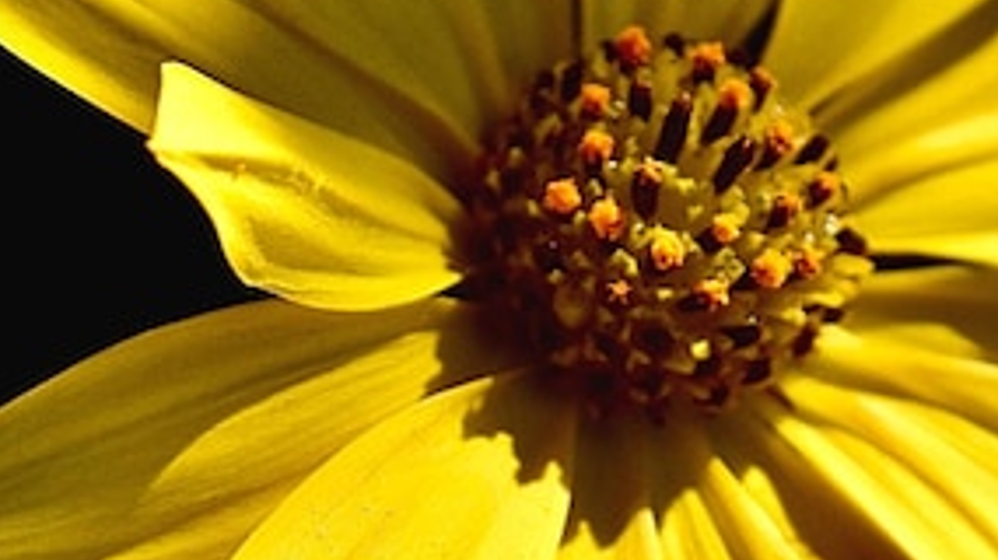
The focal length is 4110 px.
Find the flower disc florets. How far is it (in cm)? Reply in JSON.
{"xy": [660, 225], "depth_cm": 14.1}
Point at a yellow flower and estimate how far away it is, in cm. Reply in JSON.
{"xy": [698, 257], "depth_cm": 14.0}
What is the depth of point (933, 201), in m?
0.14
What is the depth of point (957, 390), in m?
0.14
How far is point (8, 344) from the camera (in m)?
0.14
